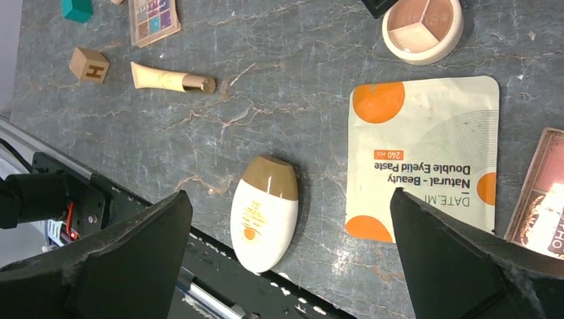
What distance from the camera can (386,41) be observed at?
0.236 metres

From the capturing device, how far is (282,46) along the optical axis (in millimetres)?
302

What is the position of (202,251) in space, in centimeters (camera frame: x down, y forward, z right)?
(9.2, 35.7, -7.8)

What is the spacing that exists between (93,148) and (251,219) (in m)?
0.289

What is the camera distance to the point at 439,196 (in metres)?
0.230

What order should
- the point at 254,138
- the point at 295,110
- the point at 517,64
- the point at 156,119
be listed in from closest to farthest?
the point at 517,64
the point at 295,110
the point at 254,138
the point at 156,119

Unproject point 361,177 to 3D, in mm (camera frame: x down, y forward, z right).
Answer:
(14, 261, 59)

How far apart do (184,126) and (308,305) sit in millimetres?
213

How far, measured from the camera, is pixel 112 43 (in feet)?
1.451

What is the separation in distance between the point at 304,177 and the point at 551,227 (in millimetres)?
167

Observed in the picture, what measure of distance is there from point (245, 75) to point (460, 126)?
0.615ft

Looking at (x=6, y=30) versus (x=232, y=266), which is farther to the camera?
(x=6, y=30)

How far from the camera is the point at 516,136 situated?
0.684 ft

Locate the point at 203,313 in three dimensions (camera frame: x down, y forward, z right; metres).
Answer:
(0.152, 0.352, -0.077)

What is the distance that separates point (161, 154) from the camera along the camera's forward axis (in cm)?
39.1

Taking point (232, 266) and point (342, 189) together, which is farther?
point (232, 266)

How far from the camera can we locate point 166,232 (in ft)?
0.397

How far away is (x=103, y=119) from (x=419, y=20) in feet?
1.281

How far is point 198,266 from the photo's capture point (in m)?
0.361

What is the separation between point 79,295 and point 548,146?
0.228 metres

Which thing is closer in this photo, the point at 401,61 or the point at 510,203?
the point at 510,203

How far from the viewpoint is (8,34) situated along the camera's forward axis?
0.648m

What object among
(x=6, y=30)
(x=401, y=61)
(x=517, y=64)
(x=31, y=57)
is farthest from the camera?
(x=6, y=30)
